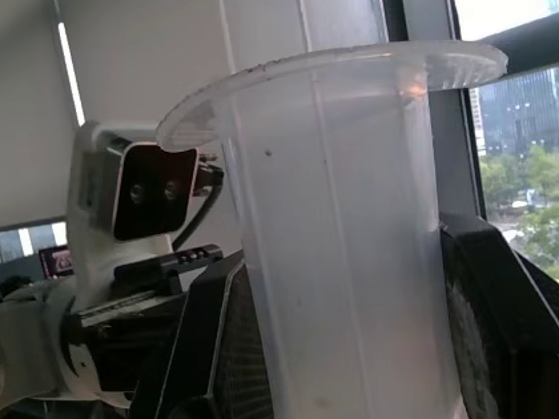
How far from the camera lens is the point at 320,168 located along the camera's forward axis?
0.256ft

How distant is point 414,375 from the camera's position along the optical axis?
3.28 inches

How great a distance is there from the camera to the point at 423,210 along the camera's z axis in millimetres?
81

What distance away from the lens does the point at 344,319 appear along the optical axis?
81 millimetres

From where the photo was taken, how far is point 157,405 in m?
0.06

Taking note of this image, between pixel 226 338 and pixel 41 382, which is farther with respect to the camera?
pixel 41 382

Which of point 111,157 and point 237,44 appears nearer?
point 237,44

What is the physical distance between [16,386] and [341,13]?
20.5 cm

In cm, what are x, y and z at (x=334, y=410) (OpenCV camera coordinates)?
(0.9, 3.3, 8.5)

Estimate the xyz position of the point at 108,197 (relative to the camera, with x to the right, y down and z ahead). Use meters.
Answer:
(-0.066, -0.004, 0.207)

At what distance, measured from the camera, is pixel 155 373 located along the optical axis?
67mm

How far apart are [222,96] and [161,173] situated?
0.450 feet

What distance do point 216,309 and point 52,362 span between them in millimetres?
177

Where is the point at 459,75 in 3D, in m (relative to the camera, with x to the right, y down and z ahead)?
(0.029, -0.021, 0.084)

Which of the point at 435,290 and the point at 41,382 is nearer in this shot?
the point at 435,290

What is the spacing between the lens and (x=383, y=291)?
8.0 cm

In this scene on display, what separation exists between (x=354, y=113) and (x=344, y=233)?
0.02 m

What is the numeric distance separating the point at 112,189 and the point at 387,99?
0.495ft

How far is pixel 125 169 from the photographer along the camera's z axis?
201mm

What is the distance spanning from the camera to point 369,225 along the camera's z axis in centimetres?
7.9
